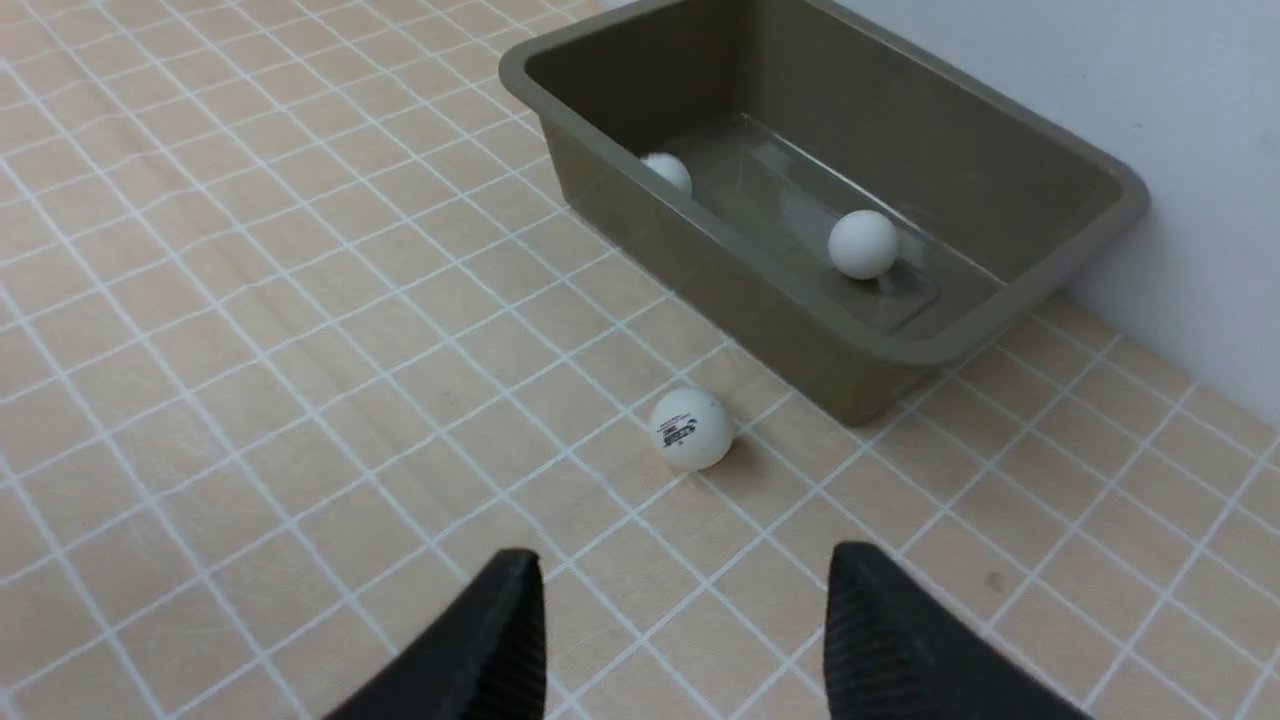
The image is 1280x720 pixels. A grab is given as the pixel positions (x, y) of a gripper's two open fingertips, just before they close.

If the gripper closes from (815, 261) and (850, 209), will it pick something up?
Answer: No

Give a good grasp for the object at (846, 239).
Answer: [[808, 251], [905, 280]]

